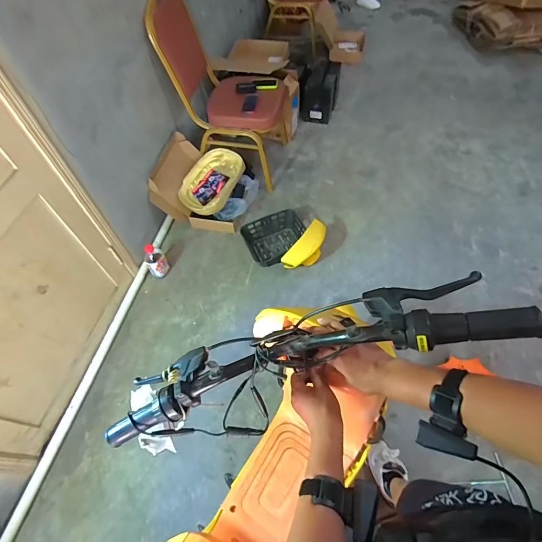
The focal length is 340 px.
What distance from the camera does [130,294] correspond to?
1.621 metres

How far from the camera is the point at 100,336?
1480 millimetres

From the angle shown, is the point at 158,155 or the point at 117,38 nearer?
the point at 117,38

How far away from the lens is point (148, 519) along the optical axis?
116.6cm

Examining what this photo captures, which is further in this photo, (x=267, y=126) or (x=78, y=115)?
(x=267, y=126)

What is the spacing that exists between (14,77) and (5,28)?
11.5cm

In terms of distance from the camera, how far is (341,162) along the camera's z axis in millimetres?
2083

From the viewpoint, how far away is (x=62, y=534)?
1.149 m

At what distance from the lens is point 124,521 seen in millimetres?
1161

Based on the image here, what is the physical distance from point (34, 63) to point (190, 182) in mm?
891

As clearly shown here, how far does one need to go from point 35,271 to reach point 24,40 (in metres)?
0.683

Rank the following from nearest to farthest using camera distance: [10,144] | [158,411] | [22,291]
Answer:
[158,411] → [10,144] → [22,291]

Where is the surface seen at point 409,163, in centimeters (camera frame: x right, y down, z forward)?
(86.6, -67.4, 210.8)

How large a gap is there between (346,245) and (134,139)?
1.136 metres

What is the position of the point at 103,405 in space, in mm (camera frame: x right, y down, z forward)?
(-681, 546, 1367)

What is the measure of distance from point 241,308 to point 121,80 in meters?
1.077

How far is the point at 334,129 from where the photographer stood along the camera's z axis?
7.487 ft

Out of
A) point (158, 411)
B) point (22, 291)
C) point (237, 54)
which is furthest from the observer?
point (237, 54)

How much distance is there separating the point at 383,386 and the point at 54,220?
1.185 meters

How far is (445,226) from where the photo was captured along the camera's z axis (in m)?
1.803

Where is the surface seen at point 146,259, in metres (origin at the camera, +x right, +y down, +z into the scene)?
(-0.590, -0.056, 1.597)

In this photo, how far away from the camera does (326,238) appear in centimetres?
173.1

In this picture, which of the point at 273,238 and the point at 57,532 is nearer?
the point at 57,532
